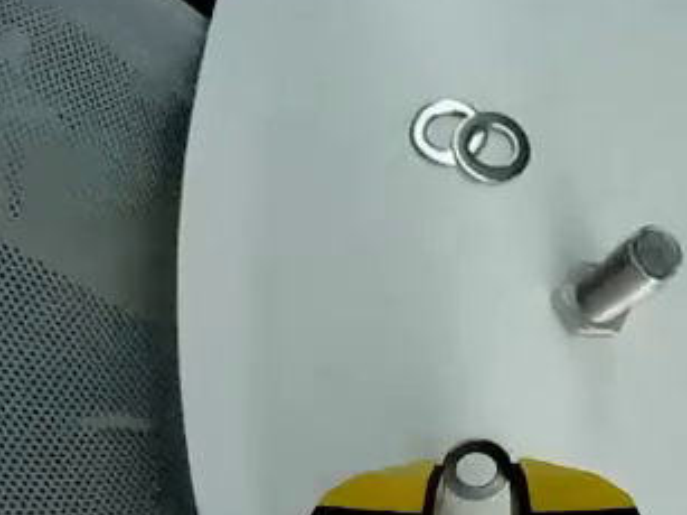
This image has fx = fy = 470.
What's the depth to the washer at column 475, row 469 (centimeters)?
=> 17.1 centimetres
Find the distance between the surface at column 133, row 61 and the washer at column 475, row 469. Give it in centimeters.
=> 28.0 centimetres
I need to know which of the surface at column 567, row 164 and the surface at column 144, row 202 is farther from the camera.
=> the surface at column 144, row 202
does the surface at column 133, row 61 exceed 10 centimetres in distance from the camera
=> yes
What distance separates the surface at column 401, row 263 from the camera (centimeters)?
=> 20.5 centimetres
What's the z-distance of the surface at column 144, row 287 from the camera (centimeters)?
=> 24.4 centimetres
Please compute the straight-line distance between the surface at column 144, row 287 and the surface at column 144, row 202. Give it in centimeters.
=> 4.8 centimetres
